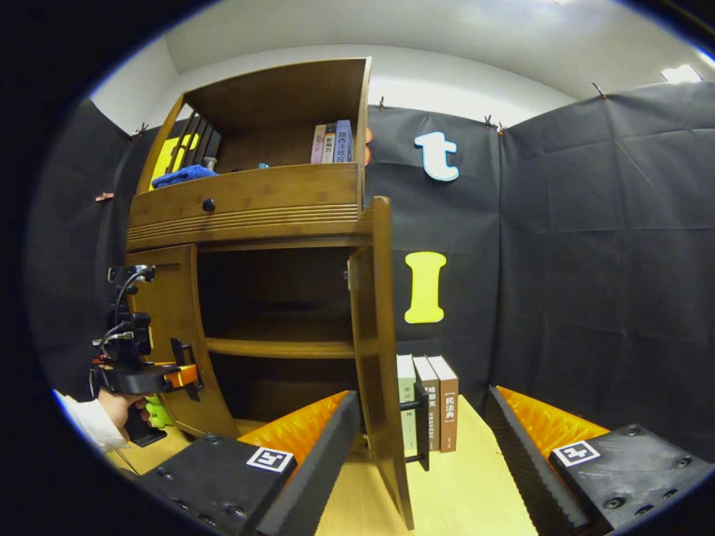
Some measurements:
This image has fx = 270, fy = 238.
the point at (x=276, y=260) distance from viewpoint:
0.863 meters
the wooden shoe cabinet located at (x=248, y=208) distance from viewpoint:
0.450 meters
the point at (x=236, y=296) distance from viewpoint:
0.856 meters
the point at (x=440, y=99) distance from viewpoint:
1.103 meters
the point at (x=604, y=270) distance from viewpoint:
0.567 meters
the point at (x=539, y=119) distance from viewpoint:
0.816 meters
